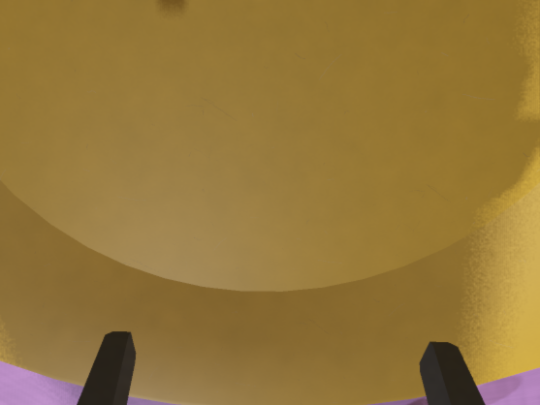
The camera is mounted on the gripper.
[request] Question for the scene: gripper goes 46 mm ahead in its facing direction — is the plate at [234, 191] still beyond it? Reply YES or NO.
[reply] NO
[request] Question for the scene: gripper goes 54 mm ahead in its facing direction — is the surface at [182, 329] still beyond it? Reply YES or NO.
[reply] NO
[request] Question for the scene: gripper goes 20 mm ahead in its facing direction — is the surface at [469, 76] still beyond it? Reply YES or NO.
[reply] YES
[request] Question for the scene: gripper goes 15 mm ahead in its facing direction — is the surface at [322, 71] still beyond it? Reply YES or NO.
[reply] YES
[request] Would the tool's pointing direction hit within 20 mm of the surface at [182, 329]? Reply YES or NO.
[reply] NO
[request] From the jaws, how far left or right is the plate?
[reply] left: 11 mm
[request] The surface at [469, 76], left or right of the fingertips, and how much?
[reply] right: 35 mm
